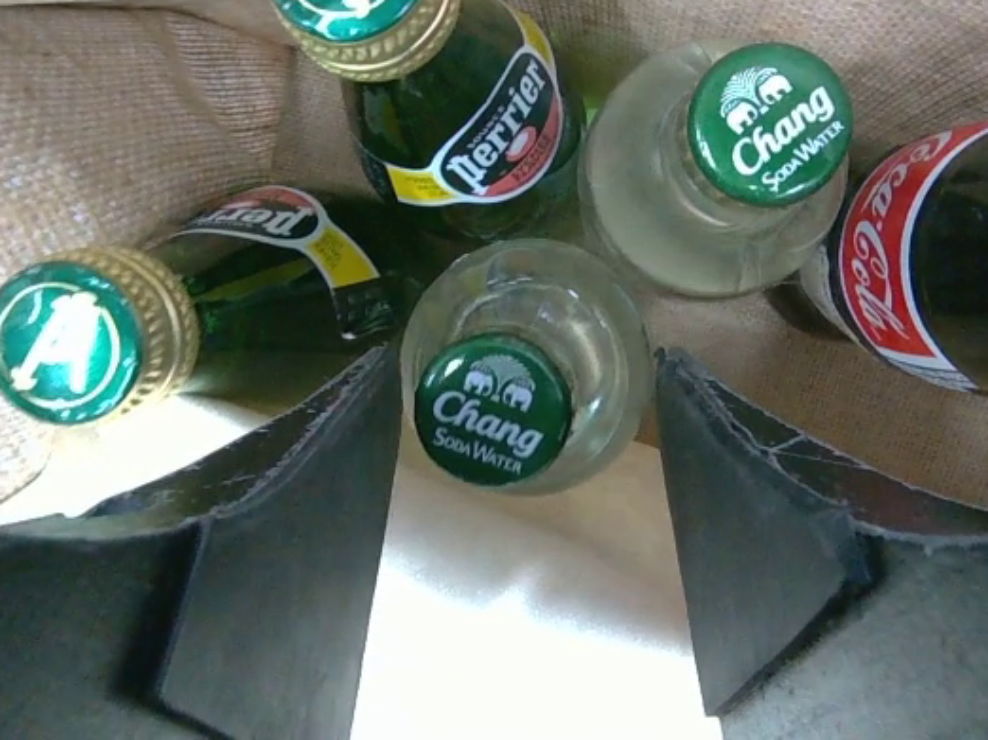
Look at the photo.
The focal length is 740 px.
Prompt: If a robot wrongly reported which side of the Coca-Cola bottle near [979, 262] the Perrier bottle near [256, 299] is on, what did it report, right or left?
Response: right

Prompt: If the photo were cut along a vertical line running between the Coca-Cola bottle near [979, 262] and the Perrier bottle near [256, 299], which piece would hold the Perrier bottle near [256, 299], the left or right one?
Response: left

